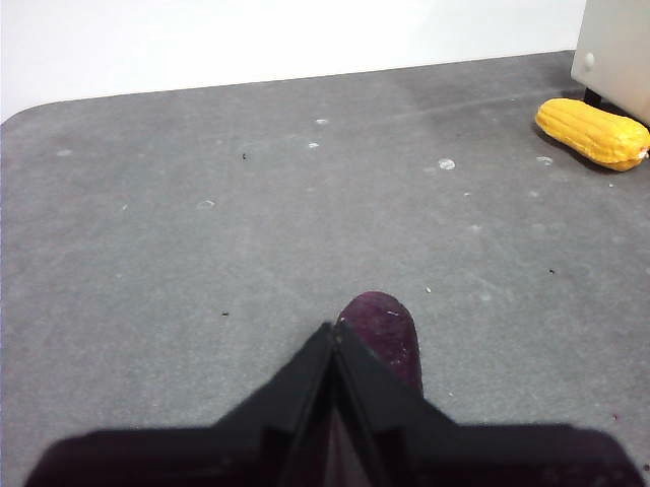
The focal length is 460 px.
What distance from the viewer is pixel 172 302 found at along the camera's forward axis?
0.311 m

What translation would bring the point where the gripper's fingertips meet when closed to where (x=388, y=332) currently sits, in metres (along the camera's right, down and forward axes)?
(0.026, 0.013, 0.100)

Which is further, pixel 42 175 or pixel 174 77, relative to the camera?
pixel 174 77

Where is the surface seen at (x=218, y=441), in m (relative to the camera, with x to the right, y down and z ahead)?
(-0.014, 0.024, 0.055)

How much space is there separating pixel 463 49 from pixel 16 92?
0.684 m

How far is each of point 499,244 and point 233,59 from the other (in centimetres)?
53.1

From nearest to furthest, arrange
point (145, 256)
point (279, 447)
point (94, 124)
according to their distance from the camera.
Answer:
1. point (279, 447)
2. point (145, 256)
3. point (94, 124)

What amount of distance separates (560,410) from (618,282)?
0.379 feet

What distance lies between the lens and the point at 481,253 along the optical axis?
13.11 inches

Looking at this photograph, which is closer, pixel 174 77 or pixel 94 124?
pixel 94 124

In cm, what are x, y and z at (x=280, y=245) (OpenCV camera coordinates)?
(-4.0, 0.1, 35.8)

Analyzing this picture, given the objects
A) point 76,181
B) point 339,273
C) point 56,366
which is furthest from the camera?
point 76,181

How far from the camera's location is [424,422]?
3.09 inches

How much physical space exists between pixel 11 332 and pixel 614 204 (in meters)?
0.447

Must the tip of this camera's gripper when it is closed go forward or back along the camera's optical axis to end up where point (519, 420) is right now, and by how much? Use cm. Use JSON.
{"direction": "forward", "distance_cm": 10.2}

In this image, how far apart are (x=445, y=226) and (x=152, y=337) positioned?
22.6 centimetres

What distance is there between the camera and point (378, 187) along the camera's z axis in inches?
16.62

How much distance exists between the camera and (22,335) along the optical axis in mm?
294

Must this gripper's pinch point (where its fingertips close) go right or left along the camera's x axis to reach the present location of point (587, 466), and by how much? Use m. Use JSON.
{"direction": "right", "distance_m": 0.027}

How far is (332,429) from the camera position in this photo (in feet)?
0.393

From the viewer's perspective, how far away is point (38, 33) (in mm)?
646

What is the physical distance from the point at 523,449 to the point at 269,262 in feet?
0.970

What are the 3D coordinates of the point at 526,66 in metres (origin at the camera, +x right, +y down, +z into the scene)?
(0.285, -0.262, 0.682)

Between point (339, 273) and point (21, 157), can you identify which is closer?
point (339, 273)

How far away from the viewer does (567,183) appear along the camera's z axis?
15.87 inches

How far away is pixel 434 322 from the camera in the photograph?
0.922 feet

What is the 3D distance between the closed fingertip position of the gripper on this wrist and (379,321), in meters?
0.107
